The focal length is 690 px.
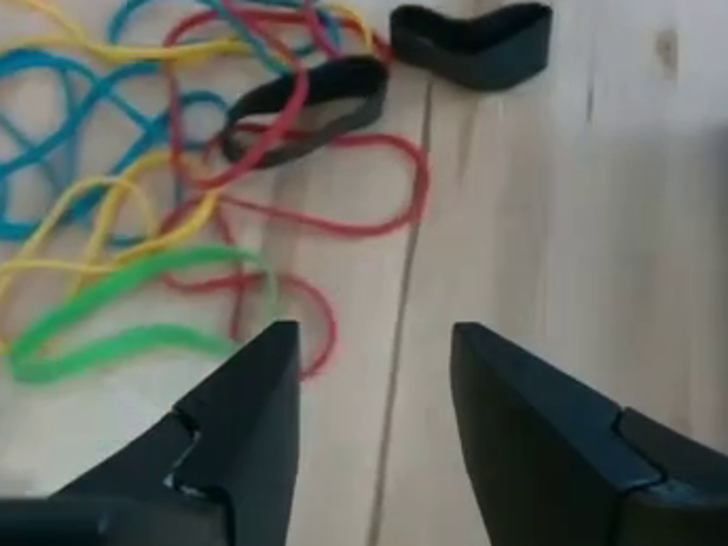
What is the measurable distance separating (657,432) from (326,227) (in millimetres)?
144

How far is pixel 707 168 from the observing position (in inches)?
9.18

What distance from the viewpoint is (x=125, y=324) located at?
192 millimetres

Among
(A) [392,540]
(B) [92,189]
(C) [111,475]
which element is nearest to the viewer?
(C) [111,475]

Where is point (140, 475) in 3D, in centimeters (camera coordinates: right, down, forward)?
(-1.9, 1.8, 6.0)

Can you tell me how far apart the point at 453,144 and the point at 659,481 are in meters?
0.172

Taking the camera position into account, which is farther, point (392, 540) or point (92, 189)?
point (92, 189)

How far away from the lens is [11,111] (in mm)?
211

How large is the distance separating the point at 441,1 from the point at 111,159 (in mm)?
129

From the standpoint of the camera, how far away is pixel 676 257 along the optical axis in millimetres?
220

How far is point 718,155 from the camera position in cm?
23.5

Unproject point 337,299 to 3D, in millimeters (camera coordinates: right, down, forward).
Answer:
(-8, 7, 202)

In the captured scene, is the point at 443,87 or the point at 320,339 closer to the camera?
the point at 320,339

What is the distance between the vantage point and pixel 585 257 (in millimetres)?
216

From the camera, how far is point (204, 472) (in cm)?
6.1

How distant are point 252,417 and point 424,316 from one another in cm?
13.4

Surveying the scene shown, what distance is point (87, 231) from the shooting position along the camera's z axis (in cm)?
20.0

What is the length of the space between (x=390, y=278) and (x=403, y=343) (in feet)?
0.066

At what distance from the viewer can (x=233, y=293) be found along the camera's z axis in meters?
0.199

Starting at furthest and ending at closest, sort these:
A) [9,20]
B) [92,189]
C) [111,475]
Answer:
[9,20] → [92,189] → [111,475]

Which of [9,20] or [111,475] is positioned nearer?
[111,475]

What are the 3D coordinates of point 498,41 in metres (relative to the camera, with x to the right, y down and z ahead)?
(0.042, -0.074, 0.219)

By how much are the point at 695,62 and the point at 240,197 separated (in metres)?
0.169
